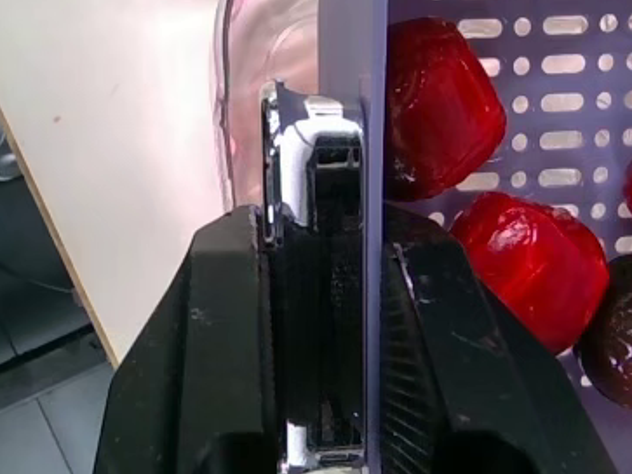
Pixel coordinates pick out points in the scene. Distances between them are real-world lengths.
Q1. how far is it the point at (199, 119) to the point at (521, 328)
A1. 17.2 centimeters

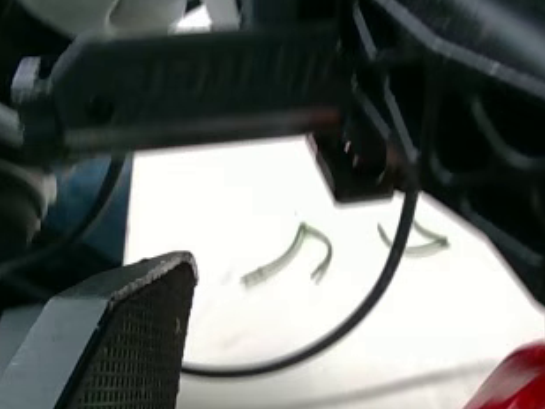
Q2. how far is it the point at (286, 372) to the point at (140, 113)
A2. 23.7 centimeters

